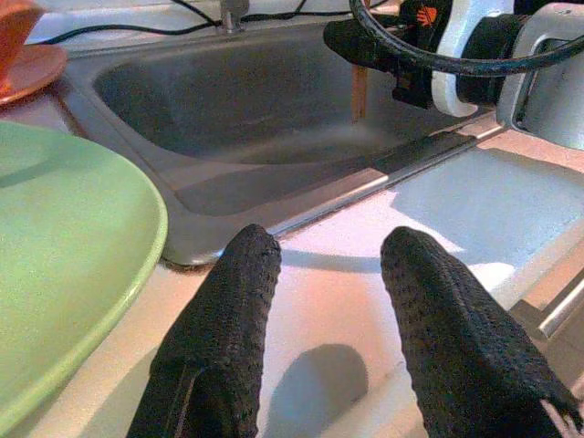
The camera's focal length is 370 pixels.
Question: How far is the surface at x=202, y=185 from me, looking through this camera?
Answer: Roughly 18.7 cm

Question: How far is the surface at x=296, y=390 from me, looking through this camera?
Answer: Roughly 10.5 cm

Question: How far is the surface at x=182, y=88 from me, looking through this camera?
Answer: Roughly 47.3 cm

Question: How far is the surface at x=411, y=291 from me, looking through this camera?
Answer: Roughly 8.0 cm

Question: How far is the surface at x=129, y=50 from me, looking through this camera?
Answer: Roughly 44.0 cm

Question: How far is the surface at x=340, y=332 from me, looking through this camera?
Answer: Roughly 11.9 cm

